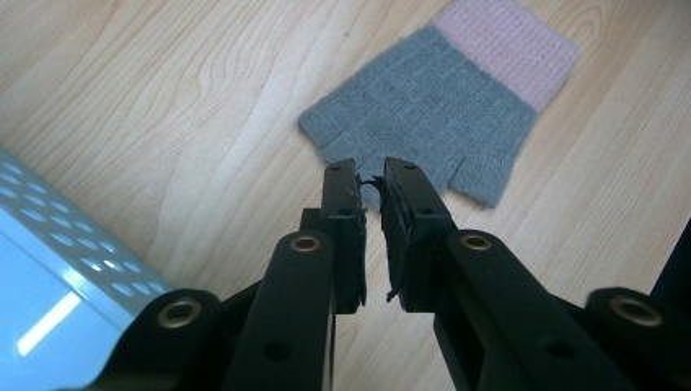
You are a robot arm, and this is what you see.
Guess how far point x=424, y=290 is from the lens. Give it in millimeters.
87
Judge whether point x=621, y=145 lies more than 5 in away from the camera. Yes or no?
yes
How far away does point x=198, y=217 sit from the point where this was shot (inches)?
7.5
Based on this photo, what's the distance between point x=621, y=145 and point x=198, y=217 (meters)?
0.258
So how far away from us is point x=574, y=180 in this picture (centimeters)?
21.3
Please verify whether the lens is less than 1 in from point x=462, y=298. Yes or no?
no
